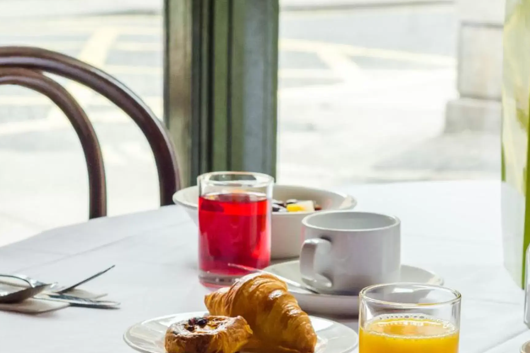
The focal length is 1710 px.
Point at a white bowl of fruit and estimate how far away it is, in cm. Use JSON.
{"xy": [282, 212], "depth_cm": 151.2}
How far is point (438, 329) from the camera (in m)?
1.113
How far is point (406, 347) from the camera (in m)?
1.103
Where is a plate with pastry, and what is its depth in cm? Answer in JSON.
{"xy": [245, 333], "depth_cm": 120.0}
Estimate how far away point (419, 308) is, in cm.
110.0
